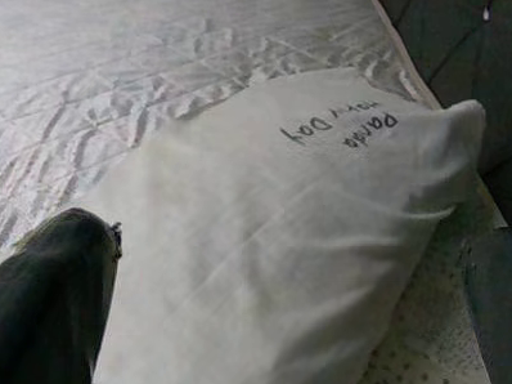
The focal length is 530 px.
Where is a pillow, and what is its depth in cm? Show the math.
Position in the image: (281, 211)
Endpoints: (86, 198), (366, 363)
Span in the image = sqrt((366 - 86)**2 + (363 - 198)**2) = 325 px
Physical span ~ 28.6 cm
Distance from the camera = focal length * physical span / span in the image = 530 * 28.6 / 325 = 46.6 cm
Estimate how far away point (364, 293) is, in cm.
43.8
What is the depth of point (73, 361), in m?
0.08
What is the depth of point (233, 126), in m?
0.55
